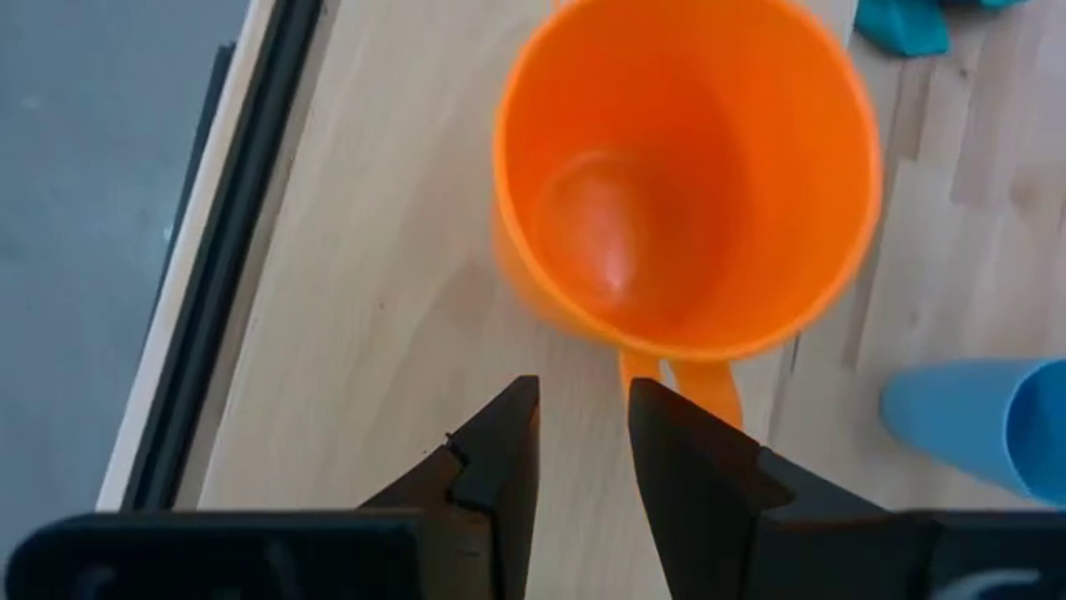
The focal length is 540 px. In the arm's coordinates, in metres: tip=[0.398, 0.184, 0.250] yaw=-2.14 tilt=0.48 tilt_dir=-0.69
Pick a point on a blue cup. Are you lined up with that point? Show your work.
Blue cup: pixel (975, 410)
Going straight down, the gripper lands at: (551, 389)
Offset right in the picture ≈ 0.234 m
Offset up in the picture ≈ -0.014 m
Picture right, in the arm's axes = (cos(yaw), sin(yaw)) = (cos(-2.14), sin(-2.14)) = (-0.539, -0.842)
Picture up, in the arm's axes = (-sin(yaw), cos(yaw)) = (0.842, -0.539)
Move = offset right · picture right + offset up · picture up = 0.234 · (-0.539, -0.842) + (-0.014) · (0.842, -0.539) = (-0.138, -0.189) m
Target = tip + move = (0.398, 0.184) + (-0.138, -0.189) = (0.260, -0.005) m
Distance to move = √((-0.138)² + (-0.189)²) = 0.234 m
Lined up (within 0.02 m)? 0.234 ≥ 0.02, so no
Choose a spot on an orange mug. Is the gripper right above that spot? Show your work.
Orange mug: pixel (687, 149)
Going straight down, the gripper lands at: (551, 389)
Offset right in the picture ≈ 0.037 m
Offset up in the picture ≈ 0.072 m
Picture right, in the arm's axes = (cos(yaw), sin(yaw)) = (cos(-2.14), sin(-2.14)) = (-0.539, -0.842)
Picture up, in the arm's axes = (-sin(yaw), cos(yaw)) = (0.842, -0.539)
Move = offset right · picture right + offset up · picture up = 0.037 · (-0.539, -0.842) + 0.072 · (0.842, -0.539) = (0.041, -0.070) m
Target = tip + move = (0.398, 0.184) + (0.041, -0.070) = (0.439, 0.114) m
Distance to move = √(0.041² + (-0.070)²) = 0.081 m
Lined up (within 0.02 m)? 0.081 ≥ 0.02, so no
